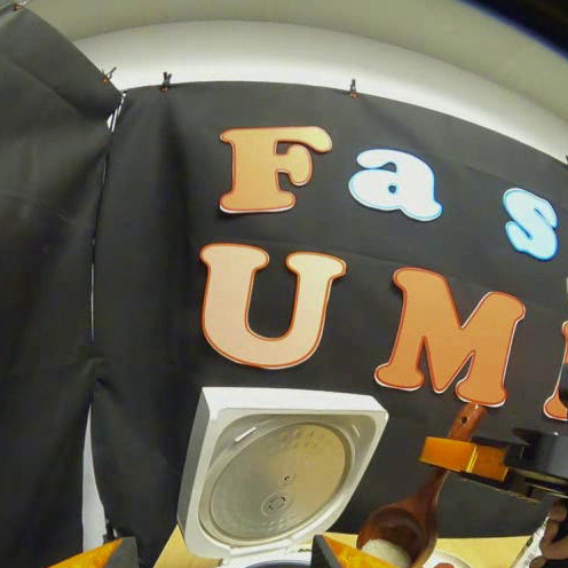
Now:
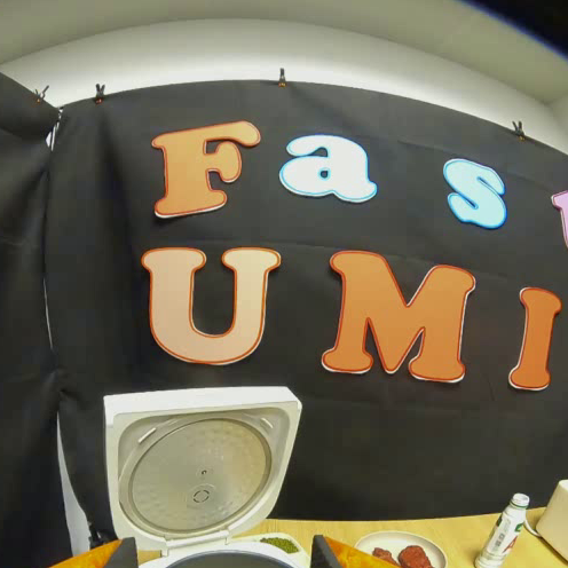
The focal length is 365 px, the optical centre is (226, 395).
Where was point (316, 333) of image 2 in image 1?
[372, 347]
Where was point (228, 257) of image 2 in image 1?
[292, 260]
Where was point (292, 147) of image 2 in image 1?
[362, 158]
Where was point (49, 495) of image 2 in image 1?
[70, 489]
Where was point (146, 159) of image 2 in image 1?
[212, 152]
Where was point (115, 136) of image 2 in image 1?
[180, 126]
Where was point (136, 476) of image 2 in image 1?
[222, 477]
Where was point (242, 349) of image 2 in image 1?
[296, 355]
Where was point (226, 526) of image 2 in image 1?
[290, 535]
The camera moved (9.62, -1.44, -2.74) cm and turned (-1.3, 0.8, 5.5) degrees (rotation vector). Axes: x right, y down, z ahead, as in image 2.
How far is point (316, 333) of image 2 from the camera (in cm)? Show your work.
Same point in image 1: (372, 347)
Lens distortion: too large to triangulate
Depth by eye ≈ 77.4 cm
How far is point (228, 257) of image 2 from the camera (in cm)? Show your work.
Same point in image 1: (292, 260)
Lens distortion: too large to triangulate
Depth by eye ≈ 75.3 cm
